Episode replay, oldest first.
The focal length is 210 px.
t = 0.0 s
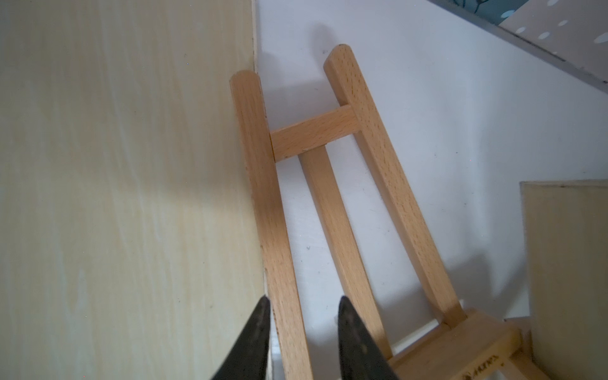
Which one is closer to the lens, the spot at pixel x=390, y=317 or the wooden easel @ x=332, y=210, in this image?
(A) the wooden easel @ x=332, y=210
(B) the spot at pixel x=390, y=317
A
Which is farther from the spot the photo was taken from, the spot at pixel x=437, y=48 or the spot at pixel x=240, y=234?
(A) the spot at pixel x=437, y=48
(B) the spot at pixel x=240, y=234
A
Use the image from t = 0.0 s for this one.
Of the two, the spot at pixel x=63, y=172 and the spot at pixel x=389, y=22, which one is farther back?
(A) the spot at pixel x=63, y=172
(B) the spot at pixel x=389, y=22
B
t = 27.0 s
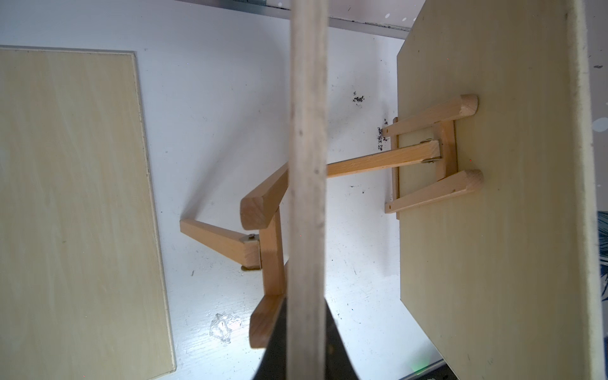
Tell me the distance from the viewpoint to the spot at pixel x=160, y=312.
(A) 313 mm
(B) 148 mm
A
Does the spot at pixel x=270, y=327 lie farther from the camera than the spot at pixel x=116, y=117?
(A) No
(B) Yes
A
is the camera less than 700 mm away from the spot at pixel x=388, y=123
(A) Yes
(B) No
A
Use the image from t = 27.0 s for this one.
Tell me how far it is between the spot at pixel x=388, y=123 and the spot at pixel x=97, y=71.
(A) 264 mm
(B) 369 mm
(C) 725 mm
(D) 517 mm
D
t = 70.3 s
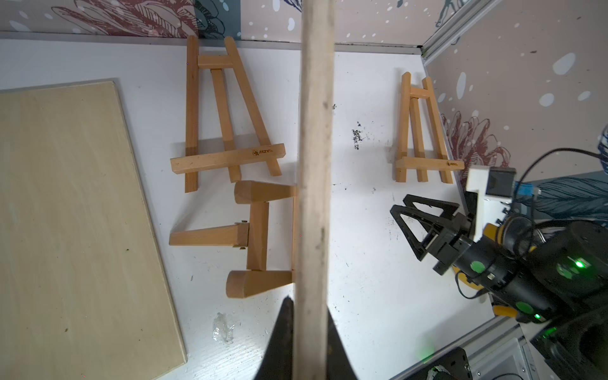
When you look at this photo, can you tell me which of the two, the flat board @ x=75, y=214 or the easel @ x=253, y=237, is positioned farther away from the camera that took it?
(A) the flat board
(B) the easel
A
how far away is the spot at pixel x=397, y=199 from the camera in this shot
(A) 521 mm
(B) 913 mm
A
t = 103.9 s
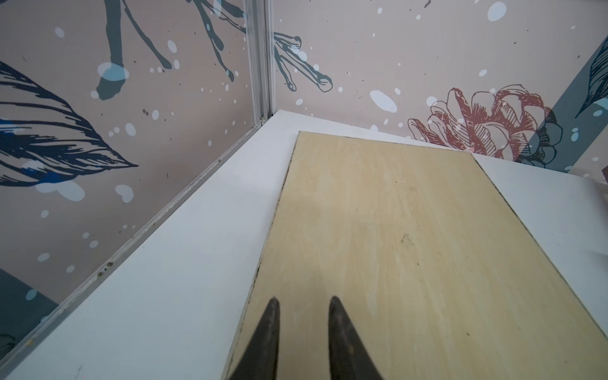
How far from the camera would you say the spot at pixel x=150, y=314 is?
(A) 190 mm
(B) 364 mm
A
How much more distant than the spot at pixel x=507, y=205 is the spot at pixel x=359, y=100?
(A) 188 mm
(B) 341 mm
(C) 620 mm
A
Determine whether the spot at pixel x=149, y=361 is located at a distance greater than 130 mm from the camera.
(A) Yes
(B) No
A
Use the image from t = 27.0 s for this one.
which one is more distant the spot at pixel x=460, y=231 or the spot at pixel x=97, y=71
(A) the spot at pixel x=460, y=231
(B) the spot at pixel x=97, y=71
B
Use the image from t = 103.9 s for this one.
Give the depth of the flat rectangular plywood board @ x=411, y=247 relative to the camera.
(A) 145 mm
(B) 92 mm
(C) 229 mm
C
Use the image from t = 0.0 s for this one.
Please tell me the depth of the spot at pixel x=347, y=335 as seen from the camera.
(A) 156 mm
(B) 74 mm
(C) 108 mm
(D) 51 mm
B
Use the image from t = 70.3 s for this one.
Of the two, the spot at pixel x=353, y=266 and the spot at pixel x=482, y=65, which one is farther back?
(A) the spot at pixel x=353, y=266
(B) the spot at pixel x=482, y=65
B
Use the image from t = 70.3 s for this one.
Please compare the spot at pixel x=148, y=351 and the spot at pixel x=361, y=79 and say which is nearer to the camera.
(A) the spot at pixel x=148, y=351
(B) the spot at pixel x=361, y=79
A
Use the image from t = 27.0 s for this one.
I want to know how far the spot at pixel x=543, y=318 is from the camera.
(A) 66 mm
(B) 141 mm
B
